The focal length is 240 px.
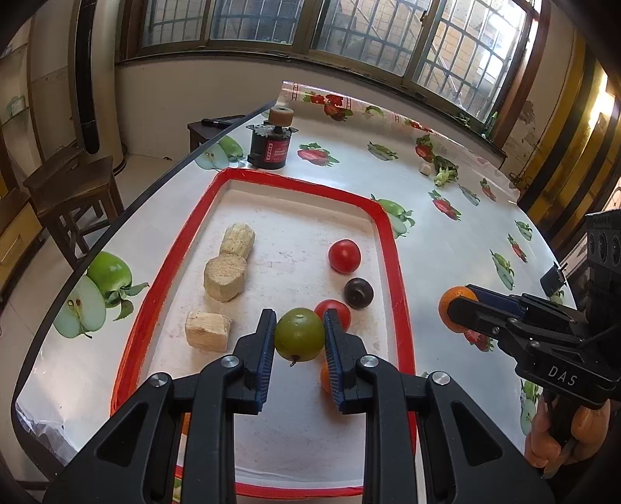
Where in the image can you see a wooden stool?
(74, 186)

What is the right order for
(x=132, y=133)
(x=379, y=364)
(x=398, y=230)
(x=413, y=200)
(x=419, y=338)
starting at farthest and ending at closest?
(x=132, y=133), (x=413, y=200), (x=398, y=230), (x=419, y=338), (x=379, y=364)

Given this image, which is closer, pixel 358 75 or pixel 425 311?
pixel 425 311

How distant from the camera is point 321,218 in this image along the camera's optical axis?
0.942 ft

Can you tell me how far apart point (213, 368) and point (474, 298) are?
0.177 metres

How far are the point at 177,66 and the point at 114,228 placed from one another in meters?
1.573

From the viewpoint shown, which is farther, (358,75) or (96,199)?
(358,75)

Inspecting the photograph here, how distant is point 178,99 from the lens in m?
1.214

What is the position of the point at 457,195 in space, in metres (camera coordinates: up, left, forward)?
(0.140, -0.378, 0.464)

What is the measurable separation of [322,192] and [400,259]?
0.127 metres

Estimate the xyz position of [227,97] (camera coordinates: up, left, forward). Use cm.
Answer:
(96.4, 43.6, 119.8)

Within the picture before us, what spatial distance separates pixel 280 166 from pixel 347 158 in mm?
154

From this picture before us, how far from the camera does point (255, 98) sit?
1186mm

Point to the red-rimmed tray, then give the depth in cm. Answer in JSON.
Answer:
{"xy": [395, 278], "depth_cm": 22.3}

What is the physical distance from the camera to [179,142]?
147.4 centimetres

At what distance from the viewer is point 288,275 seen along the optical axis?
22.4 centimetres

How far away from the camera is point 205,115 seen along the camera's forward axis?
130.1 cm

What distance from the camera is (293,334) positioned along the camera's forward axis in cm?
10.6

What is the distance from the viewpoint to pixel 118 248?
0.179 m

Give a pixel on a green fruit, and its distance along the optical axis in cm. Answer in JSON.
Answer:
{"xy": [299, 334], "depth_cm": 10.6}
